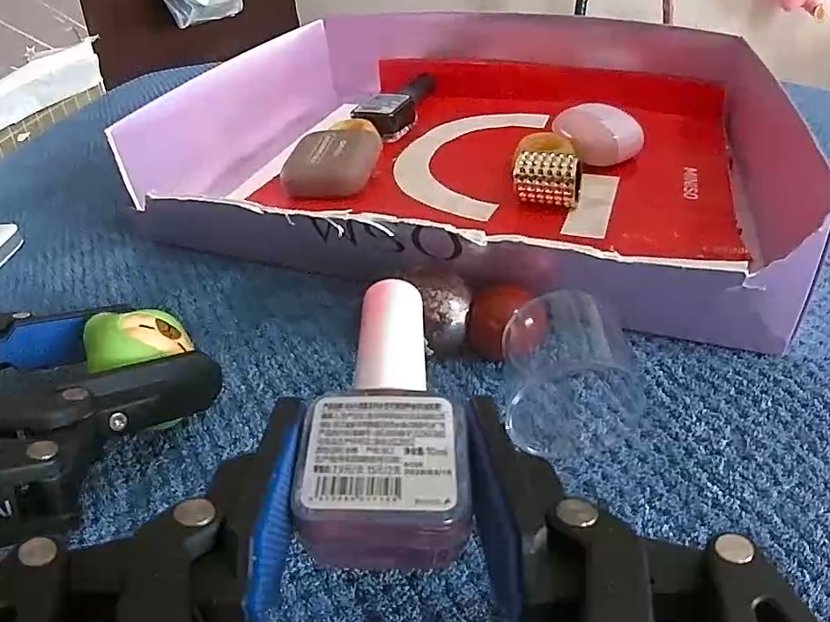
Measure the width of the purple nail polish bottle located at (382, 455) from the image. I need it in cm. Number only. Answer: 3.3
What's the distance to the red ball located at (495, 304) from the camera position, in cm? Number only. Answer: 17.7
Is the purple nail polish bottle located at (382, 455) or the box located at (236, 117) the nearer one? Answer: purple nail polish bottle
